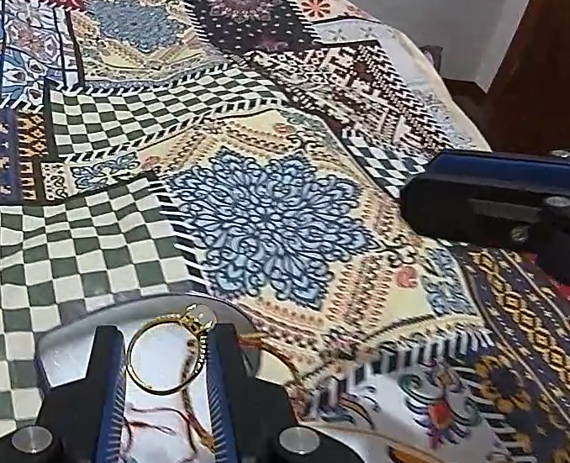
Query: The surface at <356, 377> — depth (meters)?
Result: That's 0.243 meters.
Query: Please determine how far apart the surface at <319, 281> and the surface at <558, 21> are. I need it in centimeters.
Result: The distance is about 202.5 centimeters.
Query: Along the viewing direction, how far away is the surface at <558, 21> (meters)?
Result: It's roughly 1.759 meters from the lens.
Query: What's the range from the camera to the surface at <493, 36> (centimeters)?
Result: Estimated at 207.2 centimeters.
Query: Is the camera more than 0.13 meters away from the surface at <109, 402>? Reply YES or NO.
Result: NO.
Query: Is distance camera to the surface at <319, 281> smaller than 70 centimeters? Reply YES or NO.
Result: YES.
